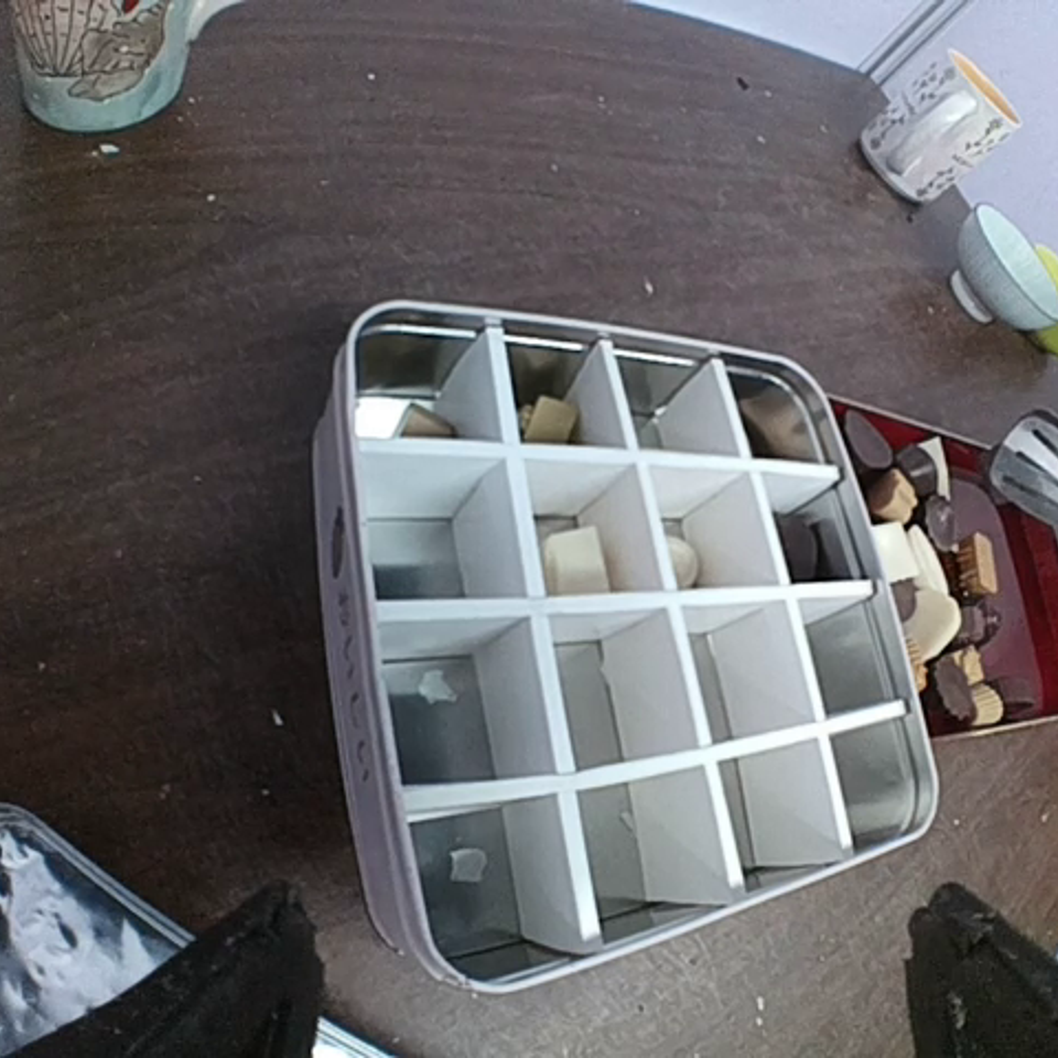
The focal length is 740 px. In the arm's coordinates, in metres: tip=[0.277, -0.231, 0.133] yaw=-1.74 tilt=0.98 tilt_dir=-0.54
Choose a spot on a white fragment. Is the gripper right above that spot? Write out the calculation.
White fragment: pixel (468, 860)
Where the gripper would land: (412, 904)
Offset right in the picture ≈ 0.016 m
Offset up in the picture ≈ 0.014 m
Picture right, in the arm's axes = (cos(yaw), sin(yaw)) = (cos(-1.74), sin(-1.74)) = (-0.168, -0.986)
Picture up, in the arm's axes = (-sin(yaw), cos(yaw)) = (0.986, -0.168)
Move = offset right · picture right + offset up · picture up = 0.016 · (-0.168, -0.986) + 0.014 · (0.986, -0.168) = (0.011, -0.018) m
Goal = tip + move = (0.277, -0.231) + (0.011, -0.018) = (0.288, -0.249) m
Distance to move = √(0.011² + (-0.018)²) = 0.021 m
Lined up (within 0.02 m)? 0.021 ≥ 0.02, so no
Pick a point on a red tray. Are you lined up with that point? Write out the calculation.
Red tray: pixel (1041, 649)
Where the gripper would land: (412, 904)
Offset right in the picture ≈ 0.363 m
Offset up in the picture ≈ 0.130 m
Picture right, in the arm's axes = (cos(yaw), sin(yaw)) = (cos(-1.74), sin(-1.74)) = (-0.168, -0.986)
Picture up, in the arm's axes = (-sin(yaw), cos(yaw)) = (0.986, -0.168)
Move = offset right · picture right + offset up · picture up = 0.363 · (-0.168, -0.986) + 0.130 · (0.986, -0.168) = (0.067, -0.380) m
Goal = tip + move = (0.277, -0.231) + (0.067, -0.380) = (0.344, -0.611) m
Distance to move = √(0.067² + (-0.380)²) = 0.386 m
Lined up (within 0.02 m)? 0.386 ≥ 0.02, so no
